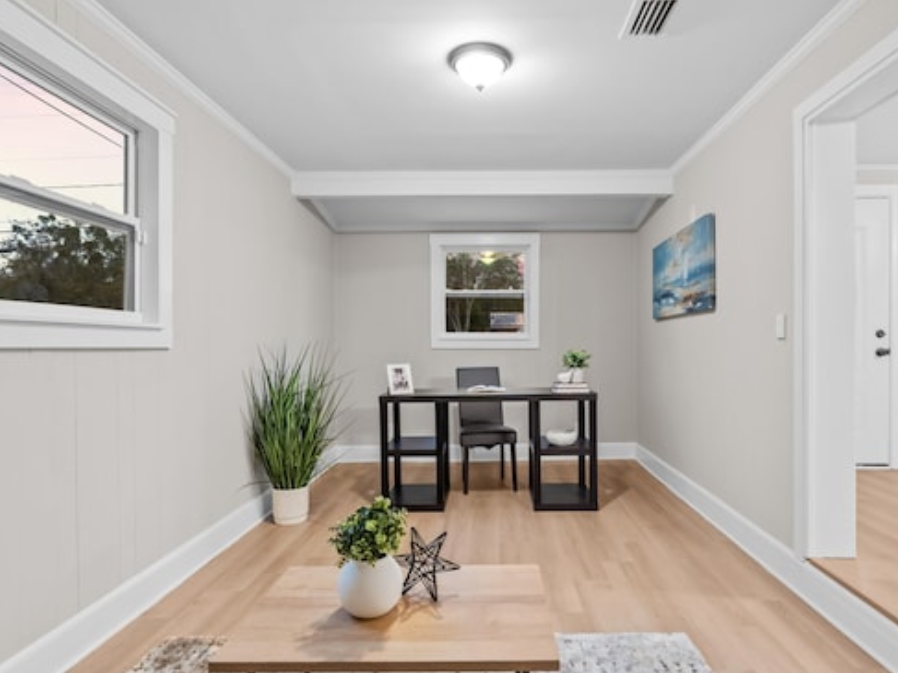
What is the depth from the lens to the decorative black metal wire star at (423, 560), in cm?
162.6
